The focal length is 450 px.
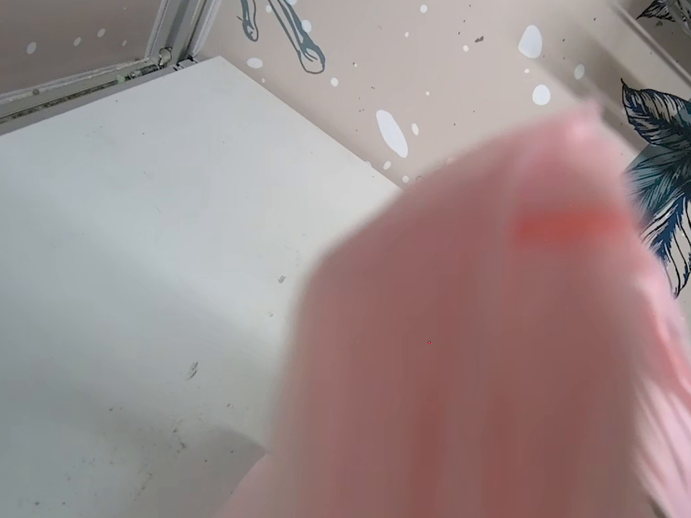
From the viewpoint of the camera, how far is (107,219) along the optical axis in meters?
0.35

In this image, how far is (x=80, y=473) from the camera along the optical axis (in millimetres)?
245

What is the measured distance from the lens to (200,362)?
12.24 inches

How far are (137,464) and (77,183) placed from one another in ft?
0.64

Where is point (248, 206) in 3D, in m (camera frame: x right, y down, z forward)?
(-0.082, -0.046, 0.433)

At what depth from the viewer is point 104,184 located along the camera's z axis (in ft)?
1.21

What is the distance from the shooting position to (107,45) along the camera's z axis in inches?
20.56

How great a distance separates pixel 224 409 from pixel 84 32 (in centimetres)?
38.5

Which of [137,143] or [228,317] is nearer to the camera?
[228,317]

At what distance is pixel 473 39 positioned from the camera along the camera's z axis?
1.700ft

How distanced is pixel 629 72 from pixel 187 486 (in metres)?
0.58

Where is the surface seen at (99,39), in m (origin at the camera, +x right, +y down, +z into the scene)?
(-0.241, -0.210, 0.506)

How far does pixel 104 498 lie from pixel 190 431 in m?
0.05

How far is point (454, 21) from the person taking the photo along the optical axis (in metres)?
0.51

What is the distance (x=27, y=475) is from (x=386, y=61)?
19.40 inches

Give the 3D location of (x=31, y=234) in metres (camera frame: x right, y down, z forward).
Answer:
(-0.184, -0.015, 0.315)

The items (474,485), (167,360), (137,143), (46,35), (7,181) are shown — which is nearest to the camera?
(474,485)

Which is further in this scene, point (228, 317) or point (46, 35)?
point (46, 35)

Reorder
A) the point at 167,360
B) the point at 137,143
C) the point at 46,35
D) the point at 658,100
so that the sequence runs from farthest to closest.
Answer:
the point at 658,100, the point at 46,35, the point at 137,143, the point at 167,360

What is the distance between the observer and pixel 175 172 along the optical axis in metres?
0.41

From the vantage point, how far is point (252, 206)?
1.423 feet

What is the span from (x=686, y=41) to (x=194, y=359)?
1.940ft

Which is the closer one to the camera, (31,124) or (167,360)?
(167,360)
